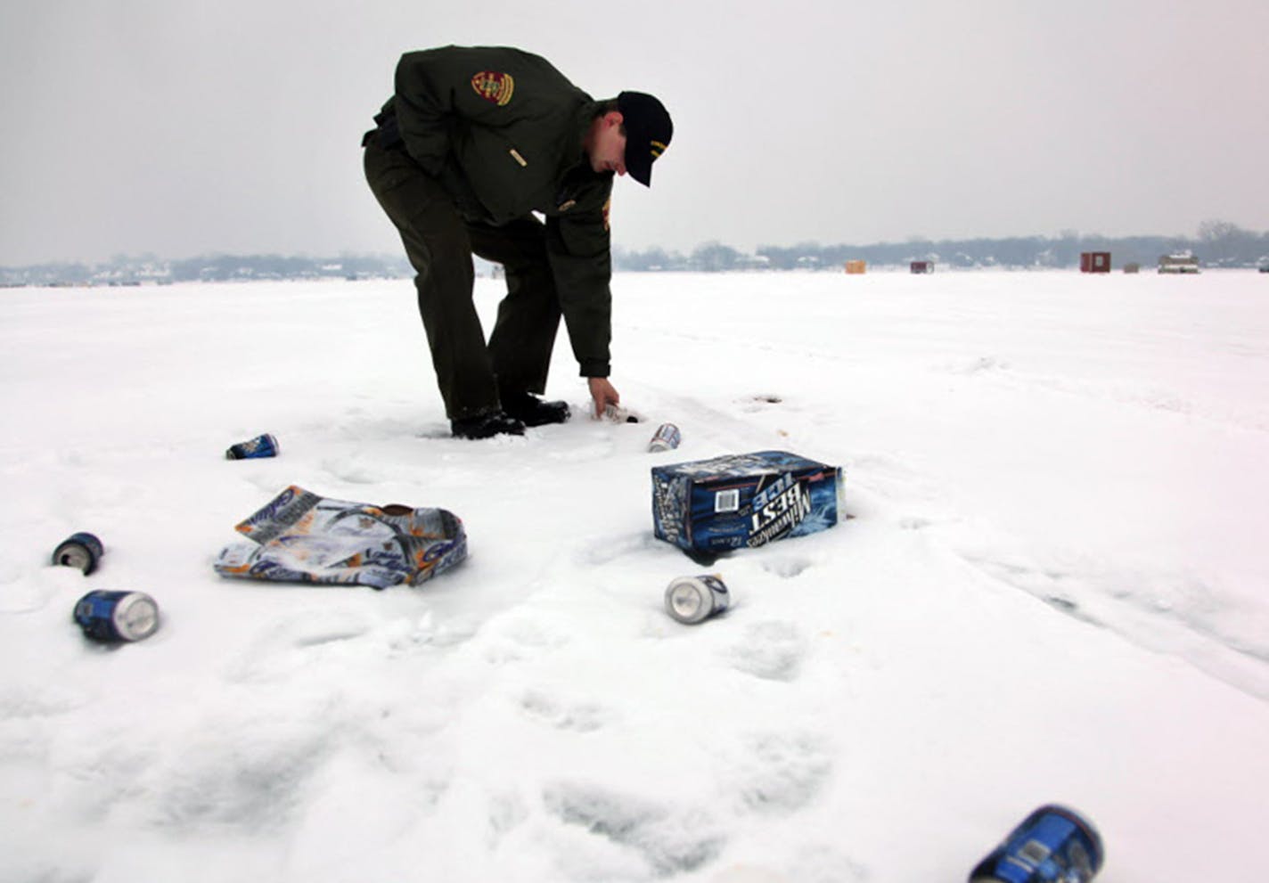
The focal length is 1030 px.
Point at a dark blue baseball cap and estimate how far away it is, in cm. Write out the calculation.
Pixel: (643, 134)
Opposite edges: (642, 93), (646, 185)
Size in pixels = sqrt((646 - 642)^2 + (185 - 93)^2) = 92 px
Real size: about 22.3 cm
Distance from the camera = focal length * real size / size in pixels = 1030 * 22.3 / 92 = 249.7 cm
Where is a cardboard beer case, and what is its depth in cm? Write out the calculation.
Pixel: (744, 499)
Opposite edges: (652, 506), (840, 491)
Size in pixels = sqrt((840 - 652)^2 + (506 - 491)^2) = 189 px
Real size: about 33.9 cm
Distance from the camera = focal length * real size / size in pixels = 1030 * 33.9 / 189 = 184.7 cm
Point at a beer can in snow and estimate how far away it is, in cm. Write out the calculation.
Pixel: (117, 616)
Opposite edges: (75, 614), (158, 617)
Size in pixels = sqrt((158 - 75)^2 + (617 - 614)^2) = 83 px
Real size: about 12.0 cm
Distance from the camera = focal length * real size / size in pixels = 1030 * 12.0 / 83 = 148.9 cm
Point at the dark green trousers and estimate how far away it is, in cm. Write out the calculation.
Pixel: (455, 279)
Opposite edges: (372, 137), (524, 391)
Size in pixels = sqrt((524 - 372)^2 + (391 - 137)^2) = 296 px
Real size: about 78.1 cm
Distance from the camera = focal length * real size / size in pixels = 1030 * 78.1 / 296 = 271.8 cm
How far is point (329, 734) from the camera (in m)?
1.313
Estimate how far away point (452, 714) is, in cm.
134.5
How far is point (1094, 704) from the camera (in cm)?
134.6
